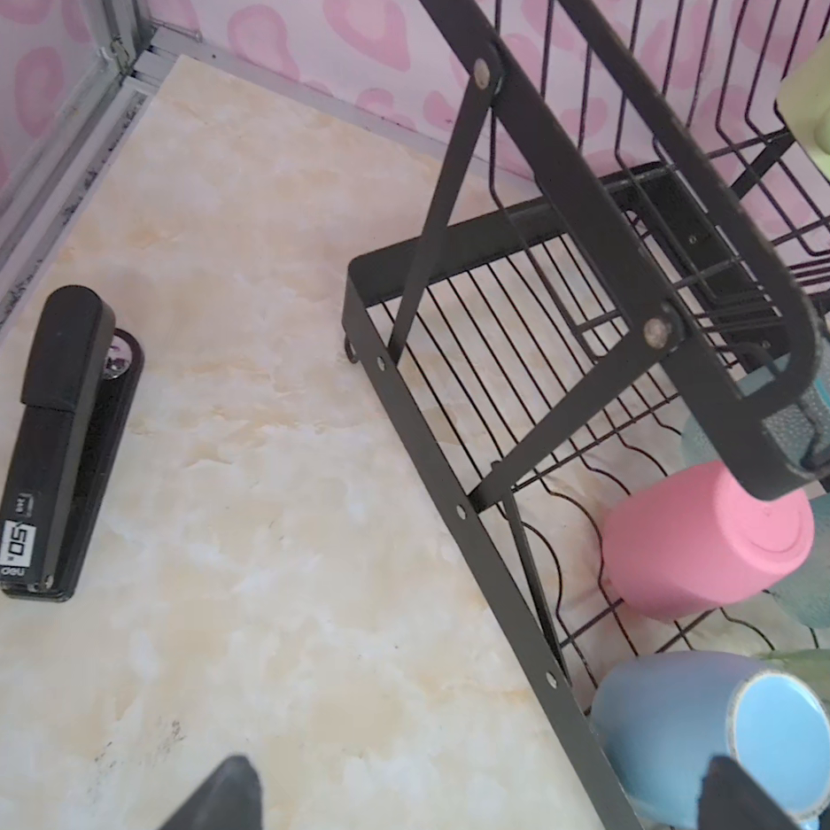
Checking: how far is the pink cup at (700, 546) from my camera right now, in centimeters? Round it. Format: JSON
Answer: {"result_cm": 30}
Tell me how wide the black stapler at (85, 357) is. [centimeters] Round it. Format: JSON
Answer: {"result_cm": 5}
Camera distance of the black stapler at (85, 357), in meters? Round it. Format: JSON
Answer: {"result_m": 0.30}
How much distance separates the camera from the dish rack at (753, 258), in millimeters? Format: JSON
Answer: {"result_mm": 138}
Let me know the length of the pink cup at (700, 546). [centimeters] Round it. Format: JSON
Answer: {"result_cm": 12}
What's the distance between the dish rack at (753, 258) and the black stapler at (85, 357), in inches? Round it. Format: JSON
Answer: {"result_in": 12}
